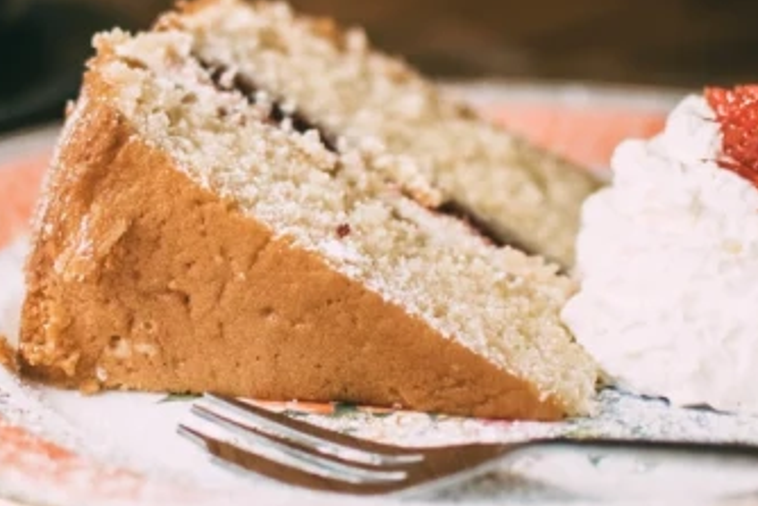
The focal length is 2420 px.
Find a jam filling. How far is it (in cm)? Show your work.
Position in the image: (332, 146)
Endpoints: (198, 60), (532, 253)
Size in pixels = sqrt((532 - 198)^2 + (253 - 60)^2) = 386 px
Real size: about 7.6 cm
Distance = focal length * real size / size in pixels = 2420 * 7.6 / 386 = 47.6 cm
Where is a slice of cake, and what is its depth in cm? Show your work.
Position in the image: (289, 234)
Endpoints: (53, 162), (593, 366)
Size in pixels = sqrt((593 - 53)^2 + (366 - 162)^2) = 577 px
Real size: about 9.9 cm
Distance = focal length * real size / size in pixels = 2420 * 9.9 / 577 = 41.5 cm
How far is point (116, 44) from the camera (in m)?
0.449
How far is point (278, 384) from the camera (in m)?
0.411
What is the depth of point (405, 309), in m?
0.407
